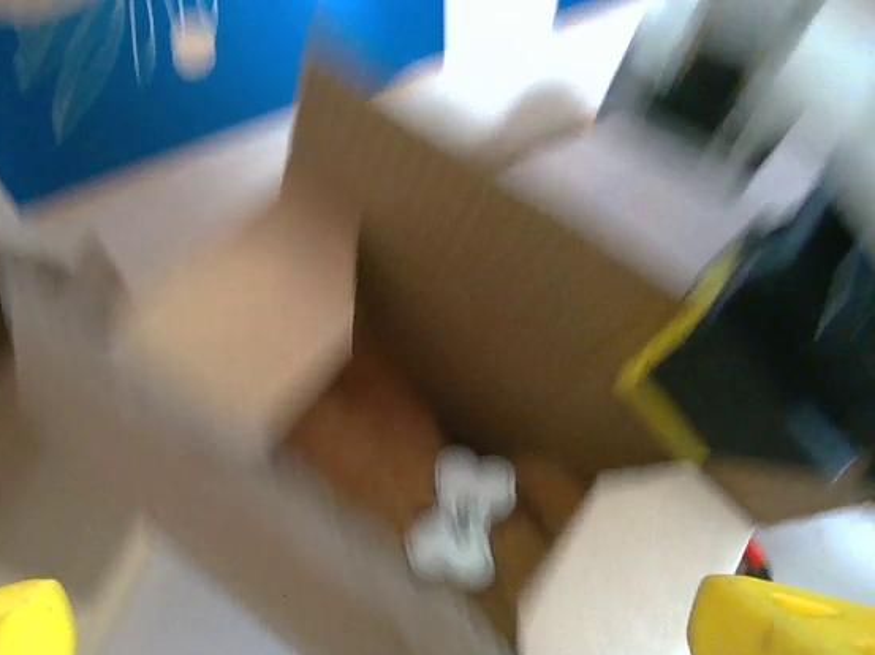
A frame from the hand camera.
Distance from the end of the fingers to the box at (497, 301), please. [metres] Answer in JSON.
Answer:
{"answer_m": 0.158}
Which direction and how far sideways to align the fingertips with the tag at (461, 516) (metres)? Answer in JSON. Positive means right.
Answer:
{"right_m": 0.037}
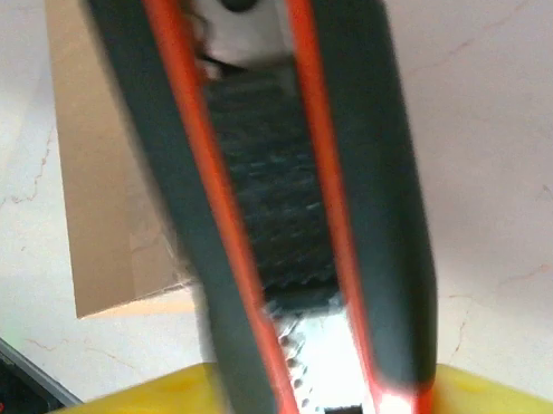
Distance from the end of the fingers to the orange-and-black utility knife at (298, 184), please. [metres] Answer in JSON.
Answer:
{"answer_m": 0.054}
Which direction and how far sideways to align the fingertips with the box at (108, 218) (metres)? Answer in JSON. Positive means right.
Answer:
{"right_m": -0.097}
